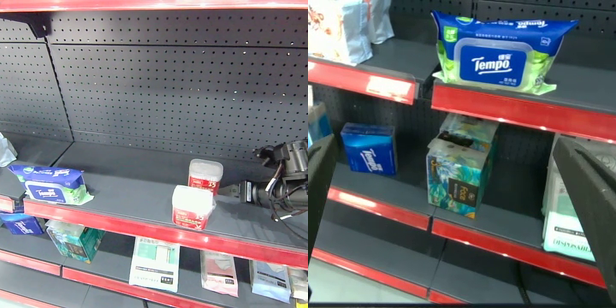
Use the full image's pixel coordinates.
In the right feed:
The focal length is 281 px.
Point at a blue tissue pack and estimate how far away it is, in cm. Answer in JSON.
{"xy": [367, 148], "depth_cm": 79.4}
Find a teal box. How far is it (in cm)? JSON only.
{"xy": [460, 167], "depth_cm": 62.4}
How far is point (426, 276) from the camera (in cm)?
100.8
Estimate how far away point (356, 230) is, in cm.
115.6
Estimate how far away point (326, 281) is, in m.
1.153
